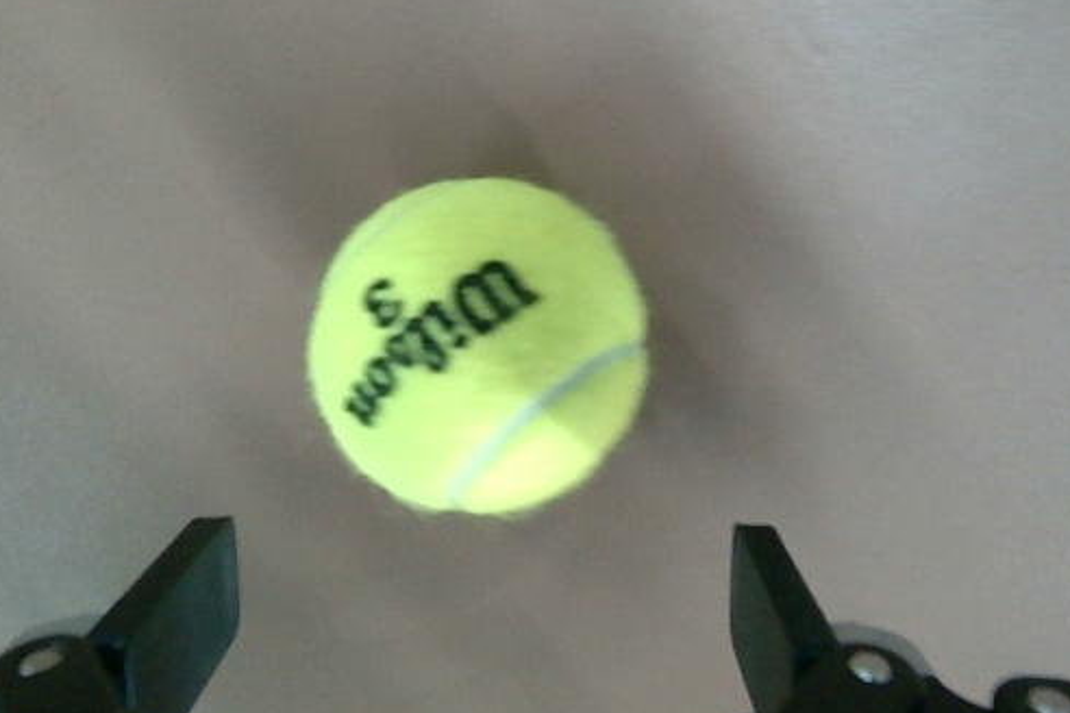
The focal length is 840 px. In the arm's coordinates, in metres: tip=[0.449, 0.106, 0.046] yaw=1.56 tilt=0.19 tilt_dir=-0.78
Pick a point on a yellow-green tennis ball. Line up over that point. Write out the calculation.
Yellow-green tennis ball: pixel (477, 359)
Where the gripper would land: (529, 421)
Offset right in the picture ≈ 0.001 m
Offset up in the picture ≈ 0.044 m
Picture right, in the arm's axes = (cos(yaw), sin(yaw)) = (cos(1.56), sin(1.56)) = (0.011, 1.000)
Picture up, in the arm's axes = (-sin(yaw), cos(yaw)) = (-1.000, 0.011)
Move = offset right × picture right + offset up × picture up = 0.001 × (0.011, 1.000) + 0.044 × (-1.000, 0.011) = (-0.044, 0.001) m
Target = tip + move = (0.449, 0.106) + (-0.044, 0.001) = (0.405, 0.107) m
Length of the move = √((-0.044)² + 0.001²) = 0.044 m
Lined up already (within 0.02 m)? 0.044 ≥ 0.02, so no
